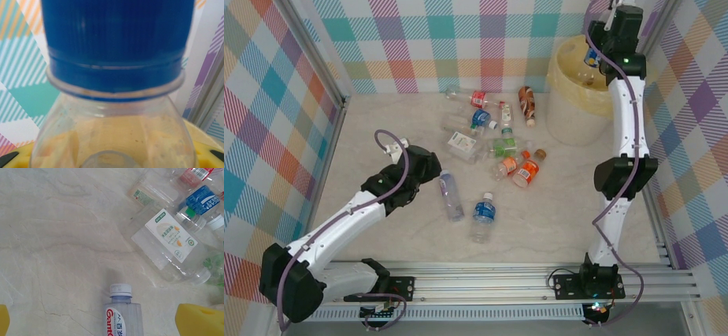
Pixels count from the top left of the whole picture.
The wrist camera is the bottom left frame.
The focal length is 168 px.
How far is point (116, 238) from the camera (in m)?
0.32
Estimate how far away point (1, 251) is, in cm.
26.2
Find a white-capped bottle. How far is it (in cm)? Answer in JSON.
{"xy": [123, 321], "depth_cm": 21.3}
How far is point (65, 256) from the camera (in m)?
0.28
